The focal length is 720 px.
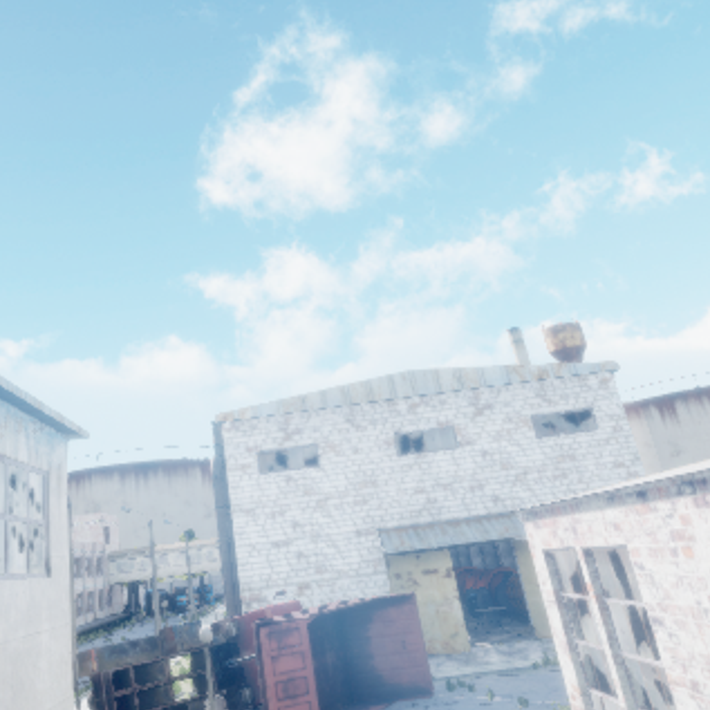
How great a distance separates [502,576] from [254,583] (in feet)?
62.7

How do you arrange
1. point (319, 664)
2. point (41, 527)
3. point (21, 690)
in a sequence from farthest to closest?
1. point (319, 664)
2. point (41, 527)
3. point (21, 690)

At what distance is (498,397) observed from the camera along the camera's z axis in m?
36.0

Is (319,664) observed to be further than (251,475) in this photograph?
No

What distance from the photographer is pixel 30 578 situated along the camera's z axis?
1329cm

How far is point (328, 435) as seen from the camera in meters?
34.7

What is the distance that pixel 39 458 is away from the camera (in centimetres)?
1444

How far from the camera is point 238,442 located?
1343 inches

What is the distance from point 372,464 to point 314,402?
3848 mm

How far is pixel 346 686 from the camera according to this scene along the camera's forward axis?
25.3m

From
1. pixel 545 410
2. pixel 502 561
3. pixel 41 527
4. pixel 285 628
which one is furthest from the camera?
pixel 502 561

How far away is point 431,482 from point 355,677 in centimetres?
1067

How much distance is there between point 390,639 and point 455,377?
524 inches

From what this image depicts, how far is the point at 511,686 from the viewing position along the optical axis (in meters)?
26.4

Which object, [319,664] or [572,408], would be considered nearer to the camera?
[319,664]

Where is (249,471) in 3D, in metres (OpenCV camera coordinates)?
(-5.15, 5.28, 33.85)

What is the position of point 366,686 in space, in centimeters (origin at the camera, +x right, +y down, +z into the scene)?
(4, 1077, 2574)

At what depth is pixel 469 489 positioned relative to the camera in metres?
34.7

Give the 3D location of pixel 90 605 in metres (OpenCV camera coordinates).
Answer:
(-28.90, 26.71, 77.24)

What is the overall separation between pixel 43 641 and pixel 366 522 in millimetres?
21127

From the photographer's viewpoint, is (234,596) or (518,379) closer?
(518,379)

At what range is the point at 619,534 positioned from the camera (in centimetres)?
1176

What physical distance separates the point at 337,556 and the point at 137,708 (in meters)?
12.2
